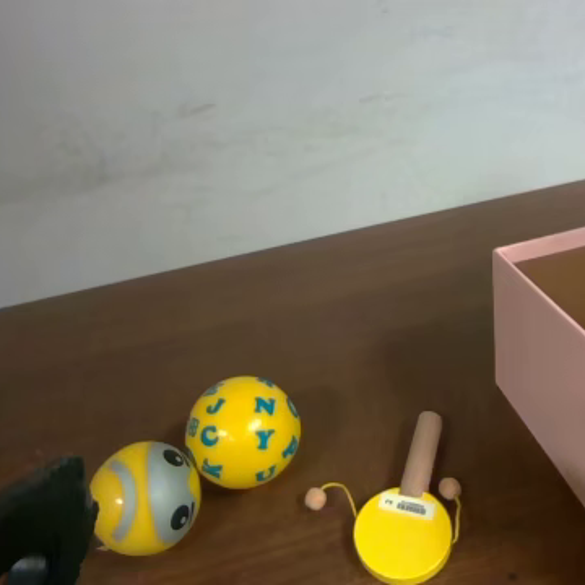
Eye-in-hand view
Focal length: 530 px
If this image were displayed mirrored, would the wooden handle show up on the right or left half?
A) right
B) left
B
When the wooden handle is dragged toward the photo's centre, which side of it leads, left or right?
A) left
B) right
A
